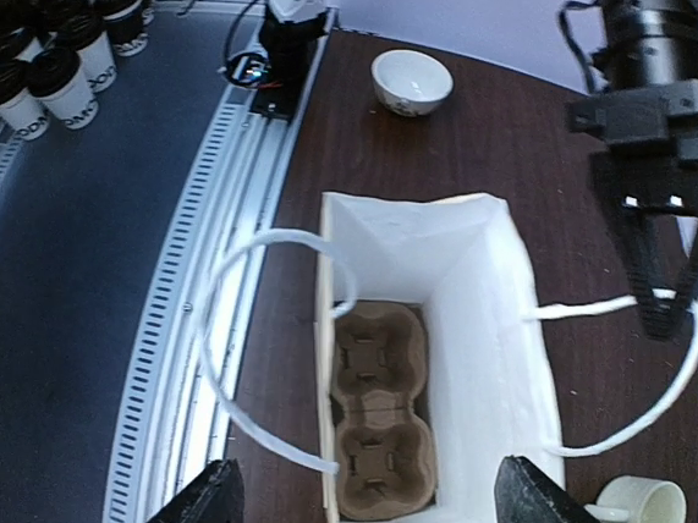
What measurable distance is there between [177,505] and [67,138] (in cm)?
65.7

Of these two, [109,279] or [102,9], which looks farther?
[102,9]

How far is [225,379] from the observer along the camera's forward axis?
0.430 metres

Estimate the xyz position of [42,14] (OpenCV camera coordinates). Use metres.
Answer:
(-0.528, -0.421, 0.485)

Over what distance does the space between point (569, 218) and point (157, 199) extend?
59.0 cm

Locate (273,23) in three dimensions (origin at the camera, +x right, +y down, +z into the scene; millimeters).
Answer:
(-103, -315, 483)

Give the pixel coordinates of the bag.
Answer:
(503,291)

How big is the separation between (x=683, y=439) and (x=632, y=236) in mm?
559

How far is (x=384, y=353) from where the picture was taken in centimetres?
44.1

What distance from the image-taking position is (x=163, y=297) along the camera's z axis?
1.492ft

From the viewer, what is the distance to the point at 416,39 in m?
0.748

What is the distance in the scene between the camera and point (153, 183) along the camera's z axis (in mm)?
511

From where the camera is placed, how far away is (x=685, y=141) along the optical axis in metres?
0.110

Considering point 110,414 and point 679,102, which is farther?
point 110,414

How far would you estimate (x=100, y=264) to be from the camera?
0.459m

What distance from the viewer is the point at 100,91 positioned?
568 mm

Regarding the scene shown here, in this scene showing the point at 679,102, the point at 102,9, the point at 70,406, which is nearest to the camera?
the point at 679,102

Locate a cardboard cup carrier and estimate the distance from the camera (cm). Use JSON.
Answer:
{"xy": [382, 419], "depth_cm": 38.4}

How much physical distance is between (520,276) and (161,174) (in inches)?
18.59
